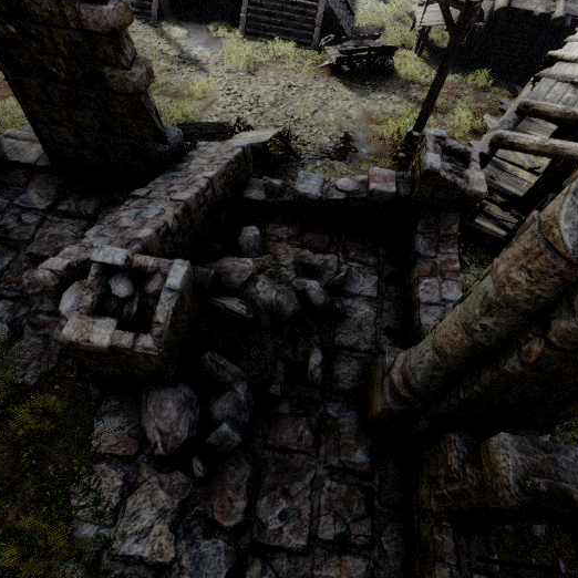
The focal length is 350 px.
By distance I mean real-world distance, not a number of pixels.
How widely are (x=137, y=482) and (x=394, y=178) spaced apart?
763 cm

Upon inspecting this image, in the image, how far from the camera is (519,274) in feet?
9.92

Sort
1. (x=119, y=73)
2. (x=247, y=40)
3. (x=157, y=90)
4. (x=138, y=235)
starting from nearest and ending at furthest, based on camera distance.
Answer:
(x=138, y=235), (x=119, y=73), (x=157, y=90), (x=247, y=40)

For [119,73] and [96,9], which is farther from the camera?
[119,73]

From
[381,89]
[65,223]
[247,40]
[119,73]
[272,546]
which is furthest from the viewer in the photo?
[247,40]

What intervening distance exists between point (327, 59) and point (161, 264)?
55.6 ft

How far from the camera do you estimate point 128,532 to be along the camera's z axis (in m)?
4.82

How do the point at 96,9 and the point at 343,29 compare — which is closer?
the point at 96,9

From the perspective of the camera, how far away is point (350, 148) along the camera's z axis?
13.9 m

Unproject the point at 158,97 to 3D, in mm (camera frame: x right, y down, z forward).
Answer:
(-5137, -7488, 14532)

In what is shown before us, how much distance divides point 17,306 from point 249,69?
48.0ft

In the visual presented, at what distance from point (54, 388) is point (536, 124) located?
19457mm

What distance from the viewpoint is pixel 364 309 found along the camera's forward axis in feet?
24.4

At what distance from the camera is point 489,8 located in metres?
17.4

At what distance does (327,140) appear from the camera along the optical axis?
14.0 metres

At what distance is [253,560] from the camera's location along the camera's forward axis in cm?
477

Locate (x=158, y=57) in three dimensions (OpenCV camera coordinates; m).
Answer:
(-5.76, -10.20, 16.41)

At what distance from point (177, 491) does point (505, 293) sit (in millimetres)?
5120

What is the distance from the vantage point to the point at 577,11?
54.7ft

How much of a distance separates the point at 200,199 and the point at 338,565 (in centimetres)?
673

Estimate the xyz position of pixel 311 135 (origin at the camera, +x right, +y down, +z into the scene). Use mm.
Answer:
(880, -5866, 14117)

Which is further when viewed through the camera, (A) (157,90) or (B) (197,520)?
(A) (157,90)

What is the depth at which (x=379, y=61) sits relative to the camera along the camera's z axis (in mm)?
17452
